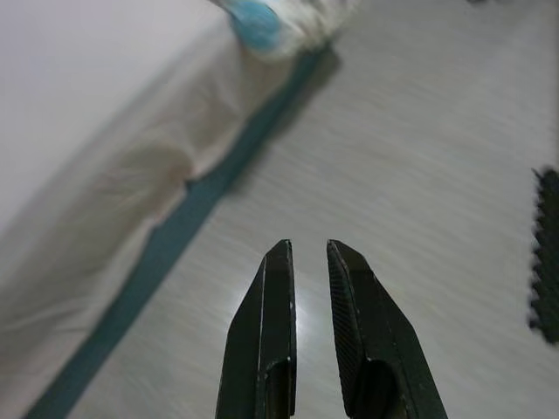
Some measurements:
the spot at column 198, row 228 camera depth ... 85 cm
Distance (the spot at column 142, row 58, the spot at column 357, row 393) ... 49 cm
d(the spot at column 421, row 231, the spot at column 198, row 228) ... 57 cm
